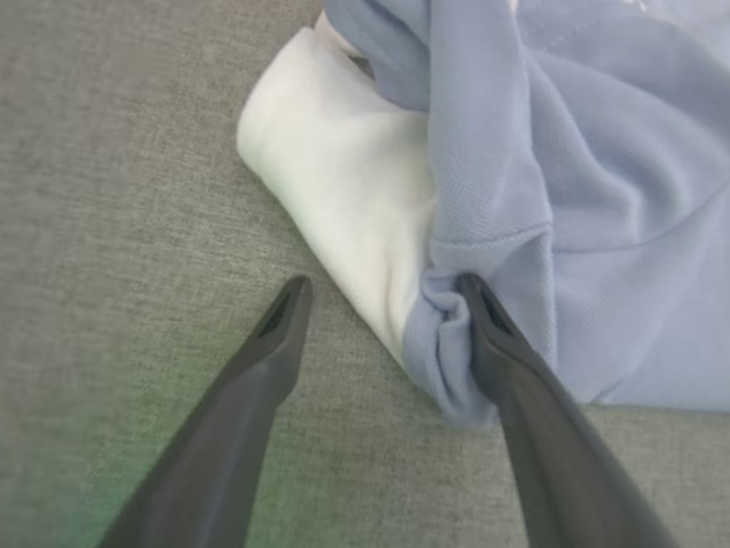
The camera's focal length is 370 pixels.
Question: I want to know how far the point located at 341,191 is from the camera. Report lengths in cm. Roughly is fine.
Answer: 10 cm

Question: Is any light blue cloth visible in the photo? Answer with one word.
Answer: Yes

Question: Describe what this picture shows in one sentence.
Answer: Two dark gripper fingers reach toward a bundle of light blue and white cloth lying on a grey, fabric-like surface.

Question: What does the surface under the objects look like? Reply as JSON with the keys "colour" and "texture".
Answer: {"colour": "grey", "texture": "woven fabric"}

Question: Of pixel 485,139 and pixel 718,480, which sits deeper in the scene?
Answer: pixel 718,480

